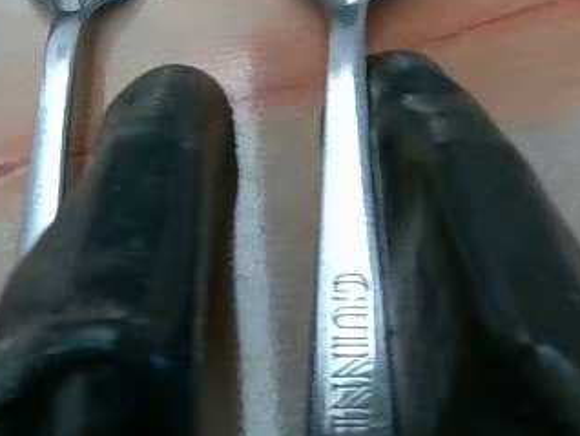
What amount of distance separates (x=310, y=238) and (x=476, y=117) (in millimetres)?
28

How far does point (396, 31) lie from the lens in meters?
0.107

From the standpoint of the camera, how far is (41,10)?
10.9cm

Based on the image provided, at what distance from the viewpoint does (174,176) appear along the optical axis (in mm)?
74

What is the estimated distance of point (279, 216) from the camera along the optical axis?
0.101m

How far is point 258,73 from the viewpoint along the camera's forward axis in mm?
107

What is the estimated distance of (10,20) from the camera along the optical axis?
0.114 metres

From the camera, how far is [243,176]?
0.103 m

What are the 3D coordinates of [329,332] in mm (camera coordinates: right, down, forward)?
(4, 13, 83)

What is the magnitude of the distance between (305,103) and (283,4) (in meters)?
0.016

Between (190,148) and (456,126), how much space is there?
0.029m

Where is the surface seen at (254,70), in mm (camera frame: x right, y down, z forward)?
(-6, -22, 107)

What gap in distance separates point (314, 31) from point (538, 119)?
0.035 metres

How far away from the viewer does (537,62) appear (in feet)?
0.363

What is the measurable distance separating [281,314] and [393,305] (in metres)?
0.018

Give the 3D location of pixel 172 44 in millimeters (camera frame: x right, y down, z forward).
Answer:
(-18, -26, 109)

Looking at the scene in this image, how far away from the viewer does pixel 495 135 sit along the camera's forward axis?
79 millimetres
